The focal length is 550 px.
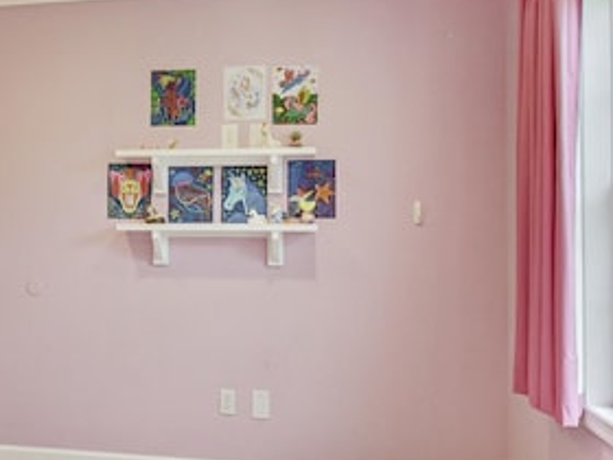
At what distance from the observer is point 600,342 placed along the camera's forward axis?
2141 mm

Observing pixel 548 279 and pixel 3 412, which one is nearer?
pixel 548 279

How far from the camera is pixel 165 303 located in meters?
2.62

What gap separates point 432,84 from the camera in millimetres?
2621

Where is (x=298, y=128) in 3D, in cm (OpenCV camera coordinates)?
(-7, -48, 260)

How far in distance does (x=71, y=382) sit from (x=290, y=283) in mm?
1205

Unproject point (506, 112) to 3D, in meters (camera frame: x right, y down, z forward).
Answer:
(0.83, -0.52, 2.62)

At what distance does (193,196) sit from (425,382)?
1.36m

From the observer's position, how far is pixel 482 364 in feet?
8.85

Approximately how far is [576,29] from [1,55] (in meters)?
2.47

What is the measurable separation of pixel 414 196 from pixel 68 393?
193cm

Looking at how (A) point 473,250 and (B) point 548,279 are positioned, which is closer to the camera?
(B) point 548,279

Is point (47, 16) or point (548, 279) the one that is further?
point (47, 16)

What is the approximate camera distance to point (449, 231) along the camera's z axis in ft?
8.72

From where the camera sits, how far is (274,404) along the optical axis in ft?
8.72

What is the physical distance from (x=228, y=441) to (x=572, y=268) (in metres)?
1.65

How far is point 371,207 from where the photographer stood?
2636 millimetres

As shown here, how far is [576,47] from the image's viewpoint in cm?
198

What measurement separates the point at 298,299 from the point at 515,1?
5.17 ft

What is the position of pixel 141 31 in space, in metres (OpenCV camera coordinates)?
(-0.82, -0.97, 2.54)

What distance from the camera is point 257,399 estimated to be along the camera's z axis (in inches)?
105
